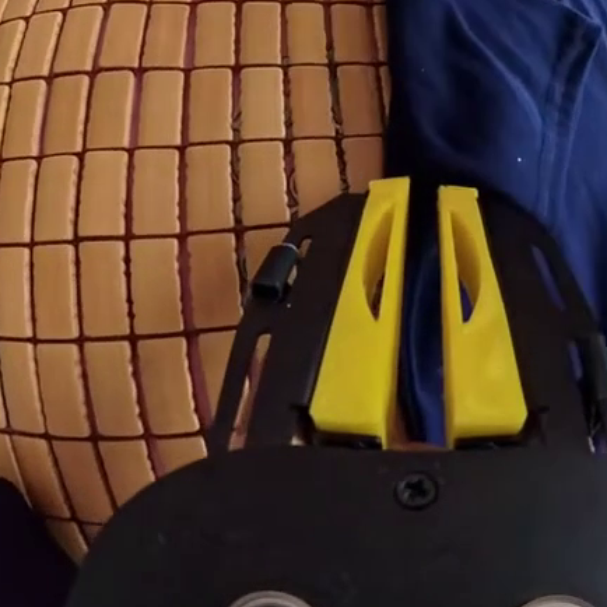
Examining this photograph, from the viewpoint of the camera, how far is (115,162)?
18.7 centimetres

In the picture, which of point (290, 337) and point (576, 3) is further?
point (576, 3)

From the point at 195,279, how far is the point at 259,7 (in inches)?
6.14

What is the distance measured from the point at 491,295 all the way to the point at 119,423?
181mm

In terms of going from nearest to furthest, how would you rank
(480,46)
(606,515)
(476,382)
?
(606,515)
(476,382)
(480,46)

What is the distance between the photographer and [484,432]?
6.5cm

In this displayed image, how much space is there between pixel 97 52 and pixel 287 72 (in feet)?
0.37

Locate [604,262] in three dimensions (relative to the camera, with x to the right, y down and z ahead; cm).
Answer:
(18.4, -1.5, 19.6)

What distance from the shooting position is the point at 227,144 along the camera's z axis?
0.19 m

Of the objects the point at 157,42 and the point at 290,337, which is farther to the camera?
the point at 157,42

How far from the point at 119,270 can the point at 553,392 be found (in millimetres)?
185

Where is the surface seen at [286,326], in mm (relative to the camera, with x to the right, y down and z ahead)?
(-4, 5, 86)

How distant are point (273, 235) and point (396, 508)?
154mm

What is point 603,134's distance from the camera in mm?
193

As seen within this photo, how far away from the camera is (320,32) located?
0.19 m

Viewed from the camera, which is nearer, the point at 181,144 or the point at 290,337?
the point at 290,337

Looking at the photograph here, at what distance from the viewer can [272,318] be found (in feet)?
0.29

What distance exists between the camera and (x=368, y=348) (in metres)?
0.08

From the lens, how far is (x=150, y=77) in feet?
0.61

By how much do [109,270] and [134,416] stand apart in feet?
0.22

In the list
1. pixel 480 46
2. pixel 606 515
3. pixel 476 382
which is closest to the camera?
pixel 606 515

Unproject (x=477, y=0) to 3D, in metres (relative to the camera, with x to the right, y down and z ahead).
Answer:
(0.103, -0.192, 0.182)

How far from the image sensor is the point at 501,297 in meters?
0.08
